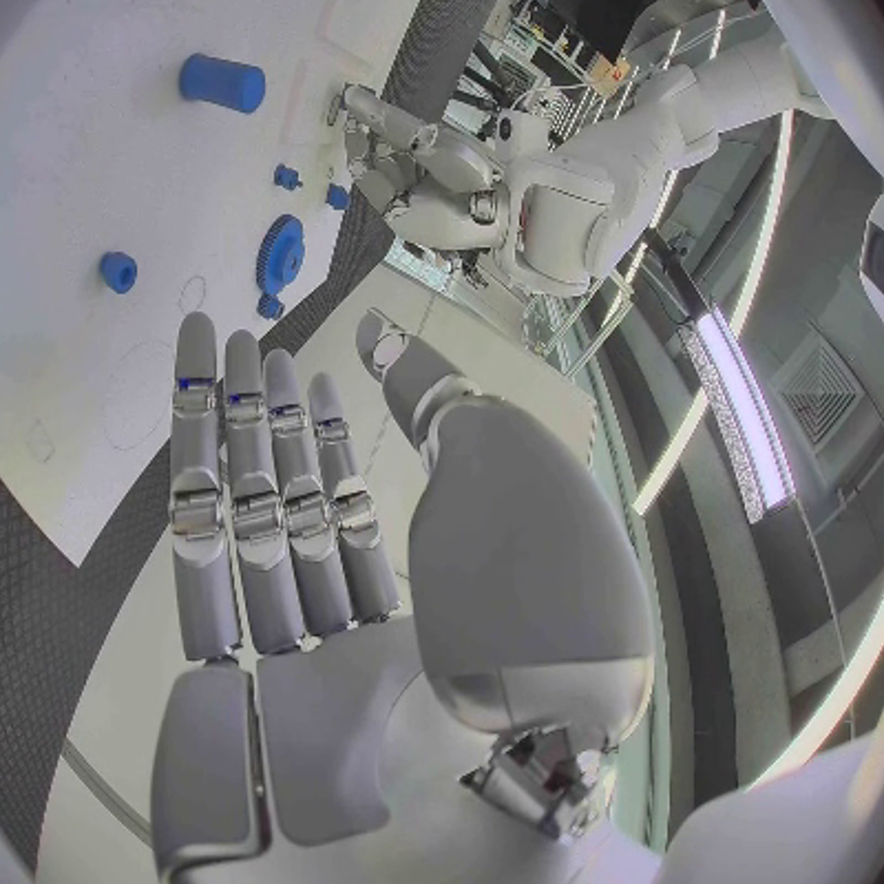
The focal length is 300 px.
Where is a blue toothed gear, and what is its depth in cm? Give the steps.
Pixel: (281, 255)
Edge pixels: (261, 313), (293, 217)
Size in the image = sqrt((293 - 261)**2 + (313 - 217)**2) = 101 px
Real size ~ 8.0 cm
Distance = focal length * real size / size in the image = 300 * 8.0 / 101 = 23.8 cm
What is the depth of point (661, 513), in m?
1.89
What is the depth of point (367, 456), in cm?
133.1
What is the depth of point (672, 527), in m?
1.77
